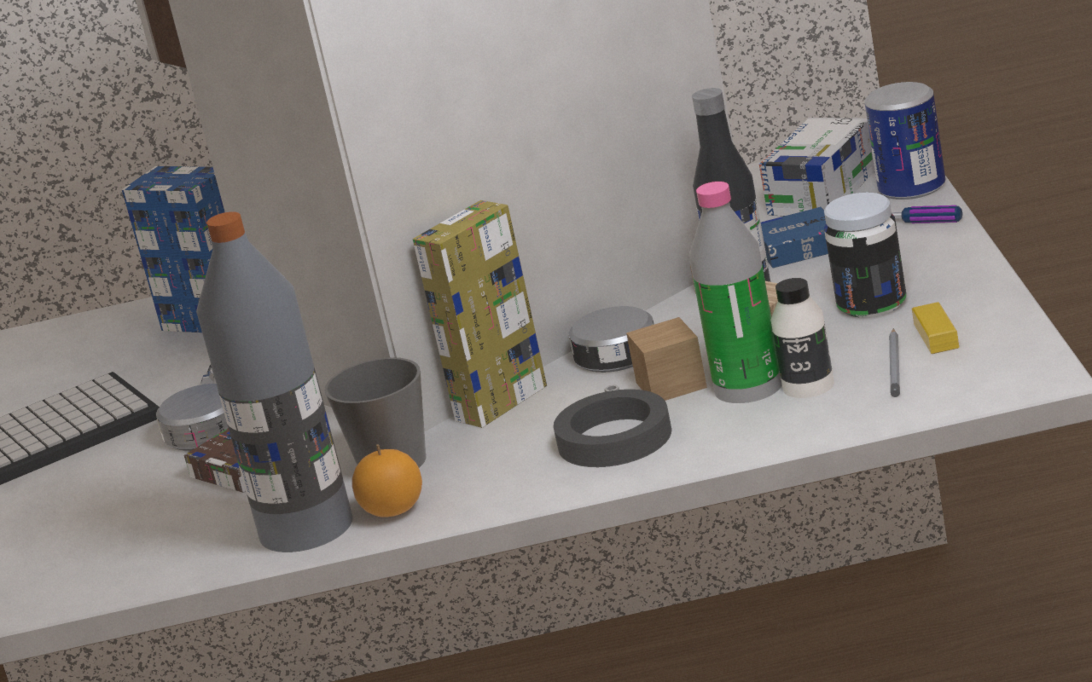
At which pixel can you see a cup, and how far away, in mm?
(380, 407), 2378 mm

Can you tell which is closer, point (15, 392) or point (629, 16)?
point (629, 16)

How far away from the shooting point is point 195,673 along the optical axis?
3425 millimetres

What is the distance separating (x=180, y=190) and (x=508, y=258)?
45.7cm

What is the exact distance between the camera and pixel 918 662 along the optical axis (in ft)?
10.558

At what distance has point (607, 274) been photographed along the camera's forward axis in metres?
2.613

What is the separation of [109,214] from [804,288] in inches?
43.38

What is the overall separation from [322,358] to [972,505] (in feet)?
4.215

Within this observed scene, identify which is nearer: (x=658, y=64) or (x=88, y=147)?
(x=658, y=64)

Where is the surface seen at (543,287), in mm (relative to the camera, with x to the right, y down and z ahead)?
(-2, -53, 2561)

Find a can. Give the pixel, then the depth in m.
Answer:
(191, 417), 2.551 m

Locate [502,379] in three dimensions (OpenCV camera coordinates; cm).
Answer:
(-4.2, 3.7, 249.2)

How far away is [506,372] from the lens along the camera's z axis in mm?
2495

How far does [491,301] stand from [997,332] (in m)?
0.482

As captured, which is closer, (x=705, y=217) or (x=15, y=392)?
(x=705, y=217)

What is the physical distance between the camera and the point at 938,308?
248.1 cm

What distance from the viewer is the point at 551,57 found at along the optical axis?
8.223 feet

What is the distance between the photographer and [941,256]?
263.7cm

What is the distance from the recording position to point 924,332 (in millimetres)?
2450
